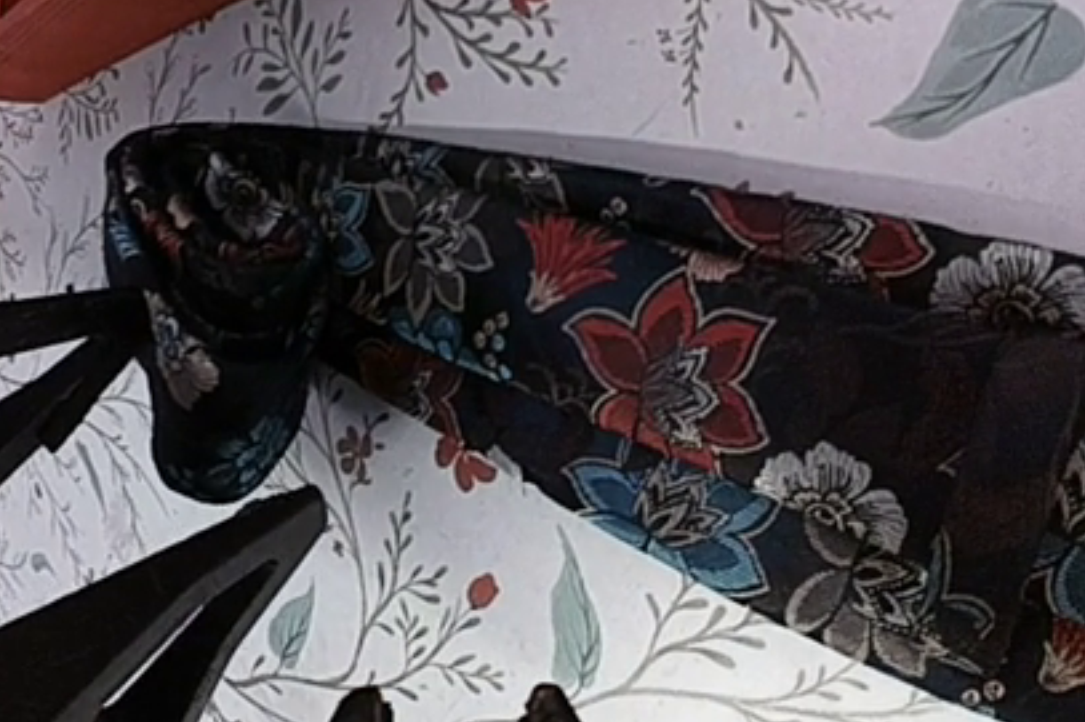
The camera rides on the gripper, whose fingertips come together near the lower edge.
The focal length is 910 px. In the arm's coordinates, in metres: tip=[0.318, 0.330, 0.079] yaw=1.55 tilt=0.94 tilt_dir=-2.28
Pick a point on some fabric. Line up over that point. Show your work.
Fabric: pixel (982, 462)
Where the gripper would land: (705, 603)
Error right in the picture: about 0.045 m
Error up in the picture: about 0.025 m
Picture right, in the arm's axes = (cos(yaw), sin(yaw)) = (cos(1.55), sin(1.55)) = (0.021, 1.000)
Picture up, in the arm's axes = (-sin(yaw), cos(yaw)) = (-1.000, 0.021)
Move = error right * picture right + error up * picture up = 0.045 * (0.021, 1.000) + 0.025 * (-1.000, 0.021) = (-0.024, 0.046) m
Goal = tip + move = (0.318, 0.330) + (-0.024, 0.046) = (0.294, 0.376) m
Distance to move = sqrt((-0.024)^2 + 0.046^2) = 0.052 m
Already lined up (within 0.02 m)? 0.052 >= 0.02, so no
